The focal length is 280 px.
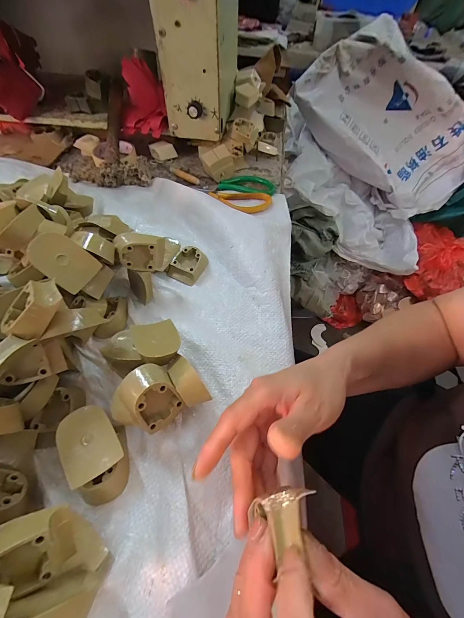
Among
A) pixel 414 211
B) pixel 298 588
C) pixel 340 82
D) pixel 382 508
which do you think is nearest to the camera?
pixel 298 588

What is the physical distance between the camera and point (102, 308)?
0.309 meters

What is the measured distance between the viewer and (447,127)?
0.998 metres

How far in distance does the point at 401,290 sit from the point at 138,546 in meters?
1.126

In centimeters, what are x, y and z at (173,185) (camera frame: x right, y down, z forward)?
(-9.8, -20.9, 46.5)

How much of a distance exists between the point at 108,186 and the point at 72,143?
0.195 m

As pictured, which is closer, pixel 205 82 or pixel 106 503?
pixel 106 503

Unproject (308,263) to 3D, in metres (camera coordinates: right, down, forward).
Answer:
(0.273, -0.164, 0.988)

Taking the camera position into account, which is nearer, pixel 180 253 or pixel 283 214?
pixel 180 253

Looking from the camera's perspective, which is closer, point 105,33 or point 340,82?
point 105,33

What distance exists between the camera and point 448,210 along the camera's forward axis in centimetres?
104.8

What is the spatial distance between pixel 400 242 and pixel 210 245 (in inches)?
35.82

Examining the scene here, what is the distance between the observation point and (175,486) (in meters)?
0.221

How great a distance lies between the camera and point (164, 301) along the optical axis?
1.151 ft

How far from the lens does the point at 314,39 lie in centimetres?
110.1

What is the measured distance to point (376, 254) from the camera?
1.021 meters

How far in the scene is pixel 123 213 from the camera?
1.463 feet

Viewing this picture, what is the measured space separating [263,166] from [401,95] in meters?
0.794

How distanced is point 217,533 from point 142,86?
726 millimetres

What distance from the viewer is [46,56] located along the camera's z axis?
69.3cm

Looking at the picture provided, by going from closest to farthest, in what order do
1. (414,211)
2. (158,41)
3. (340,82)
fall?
(158,41)
(340,82)
(414,211)

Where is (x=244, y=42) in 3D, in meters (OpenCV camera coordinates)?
(0.052, -1.068, 1.104)

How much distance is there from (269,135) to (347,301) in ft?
2.570
